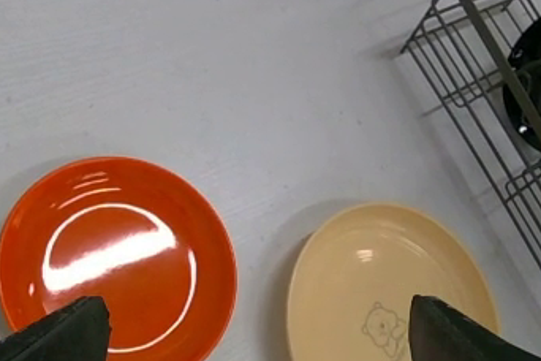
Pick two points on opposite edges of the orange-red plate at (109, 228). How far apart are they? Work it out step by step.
True size ≈ 15.0 cm
Opposite edges: (20, 200), (219, 338)
Size in the image = √((219 − 20)² + (338 − 200)²) = 242 px
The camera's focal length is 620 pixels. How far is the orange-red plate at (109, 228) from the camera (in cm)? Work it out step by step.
Depth = focal length × true size ÷ size in the image = 620 × 15.0 ÷ 242 = 38.4 cm
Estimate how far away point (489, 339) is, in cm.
11.0
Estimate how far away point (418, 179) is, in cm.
55.1
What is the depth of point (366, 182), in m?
0.52
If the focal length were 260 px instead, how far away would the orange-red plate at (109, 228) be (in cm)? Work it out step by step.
Depth = focal length × true size ÷ size in the image = 260 × 15.0 ÷ 242 = 16.1 cm
